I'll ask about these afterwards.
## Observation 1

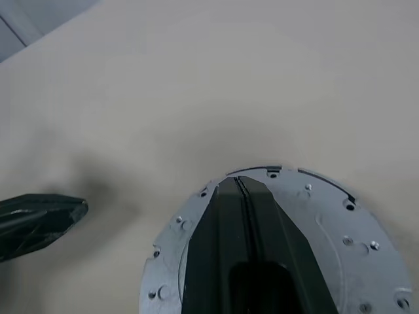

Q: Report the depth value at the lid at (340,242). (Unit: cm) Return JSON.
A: {"value_cm": 8.8}
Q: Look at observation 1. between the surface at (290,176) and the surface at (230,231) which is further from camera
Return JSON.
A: {"value": "surface at (290,176)"}
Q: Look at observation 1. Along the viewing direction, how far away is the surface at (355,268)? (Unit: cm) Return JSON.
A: {"value_cm": 8.1}
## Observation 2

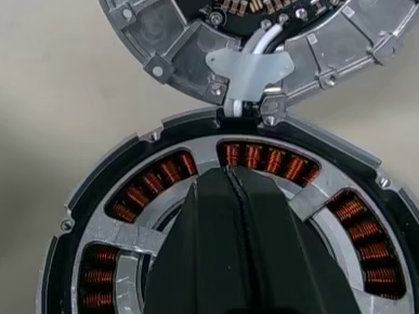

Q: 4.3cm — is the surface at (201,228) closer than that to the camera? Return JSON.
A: {"value": false}
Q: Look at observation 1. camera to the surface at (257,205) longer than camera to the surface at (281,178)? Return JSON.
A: {"value": false}
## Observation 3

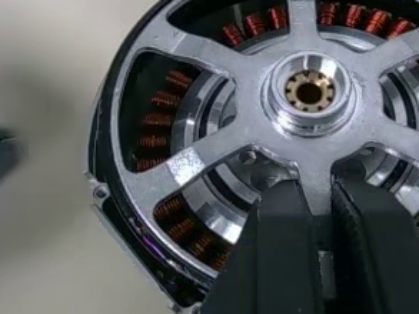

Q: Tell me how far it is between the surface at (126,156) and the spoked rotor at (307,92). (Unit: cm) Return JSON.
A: {"value_cm": 3.5}
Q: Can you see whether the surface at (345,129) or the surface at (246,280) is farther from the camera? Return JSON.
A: {"value": "surface at (345,129)"}
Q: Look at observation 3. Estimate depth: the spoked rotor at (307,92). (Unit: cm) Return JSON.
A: {"value_cm": 9.8}
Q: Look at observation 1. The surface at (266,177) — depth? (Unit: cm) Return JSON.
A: {"value_cm": 11.5}
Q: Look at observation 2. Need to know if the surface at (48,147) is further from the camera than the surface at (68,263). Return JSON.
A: {"value": true}
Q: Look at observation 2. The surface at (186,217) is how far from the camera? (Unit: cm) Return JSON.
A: {"value_cm": 7.5}
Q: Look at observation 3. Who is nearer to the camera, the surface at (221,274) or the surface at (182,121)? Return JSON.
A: {"value": "surface at (221,274)"}
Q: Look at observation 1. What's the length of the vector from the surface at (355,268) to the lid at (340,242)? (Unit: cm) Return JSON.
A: {"value_cm": 0.9}
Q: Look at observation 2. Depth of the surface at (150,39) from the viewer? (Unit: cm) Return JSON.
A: {"value_cm": 11.0}
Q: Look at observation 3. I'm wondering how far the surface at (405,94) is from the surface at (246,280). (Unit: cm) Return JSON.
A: {"value_cm": 5.7}
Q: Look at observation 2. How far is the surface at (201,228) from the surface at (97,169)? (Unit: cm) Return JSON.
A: {"value_cm": 5.3}
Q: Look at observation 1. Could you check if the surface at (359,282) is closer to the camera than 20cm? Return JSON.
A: {"value": true}
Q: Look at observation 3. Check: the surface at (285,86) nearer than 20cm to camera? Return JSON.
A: {"value": true}
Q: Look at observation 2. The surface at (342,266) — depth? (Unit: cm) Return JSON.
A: {"value_cm": 10.8}
